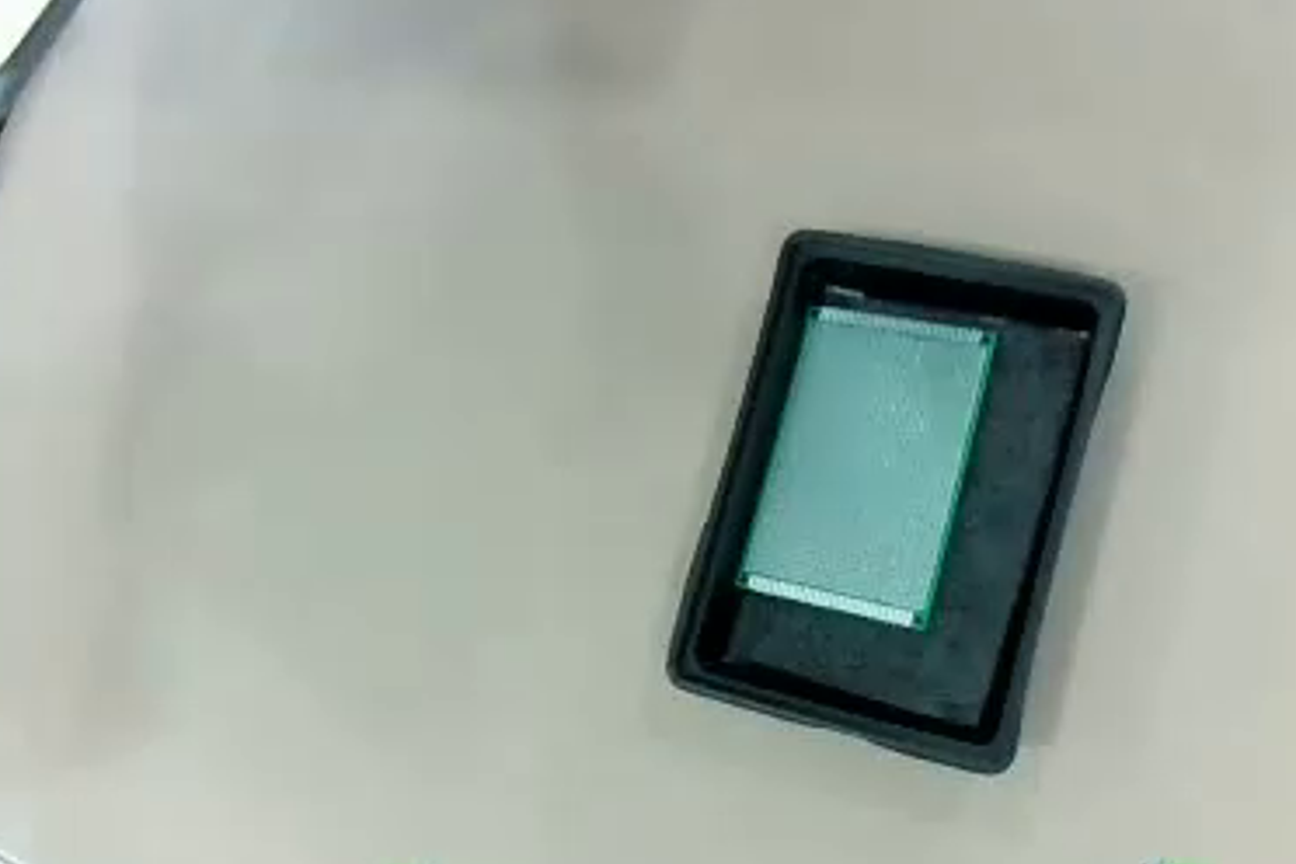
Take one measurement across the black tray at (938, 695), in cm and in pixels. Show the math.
Real size ≈ 18.7 cm
Opposite edges: (836, 724), (955, 251)
Size in the image = sqrt((955 - 836)^2 + (724 - 251)^2) = 488 px
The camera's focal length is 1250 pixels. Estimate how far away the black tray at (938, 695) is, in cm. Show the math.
Distance = focal length * real size / size in the image = 1250 * 18.7 / 488 = 47.9 cm
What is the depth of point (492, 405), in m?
0.556
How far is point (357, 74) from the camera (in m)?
0.615
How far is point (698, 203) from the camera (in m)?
0.541
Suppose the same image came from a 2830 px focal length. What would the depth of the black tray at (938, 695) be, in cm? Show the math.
Distance = focal length * real size / size in the image = 2830 * 18.7 / 488 = 108.4 cm
